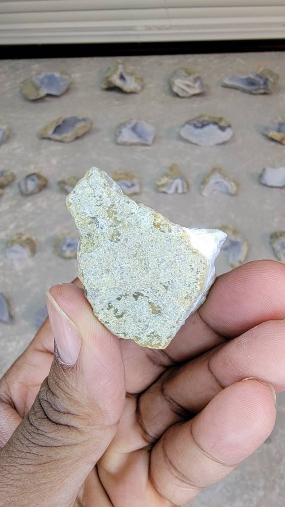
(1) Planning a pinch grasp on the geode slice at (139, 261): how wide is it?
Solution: The width of the geode slice at (139, 261) is 3.5 centimetres.
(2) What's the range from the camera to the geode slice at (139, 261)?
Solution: The z-distance from the camera to the geode slice at (139, 261) is 20.1 centimetres.
